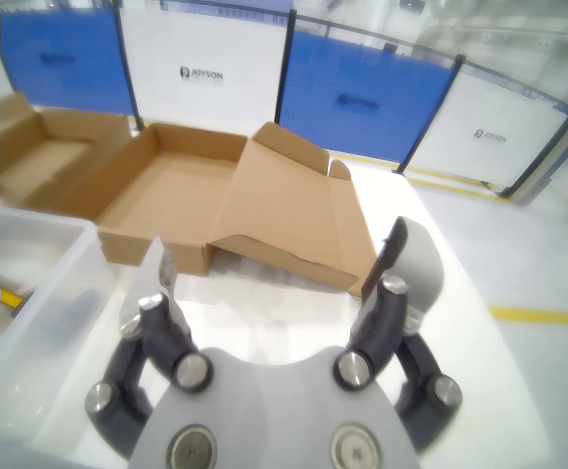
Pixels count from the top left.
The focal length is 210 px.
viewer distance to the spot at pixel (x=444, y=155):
235 cm
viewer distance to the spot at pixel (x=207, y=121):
221 cm
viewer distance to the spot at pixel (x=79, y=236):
20 cm
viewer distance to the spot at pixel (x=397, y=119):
210 cm
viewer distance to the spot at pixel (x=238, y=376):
6 cm
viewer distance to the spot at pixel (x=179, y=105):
210 cm
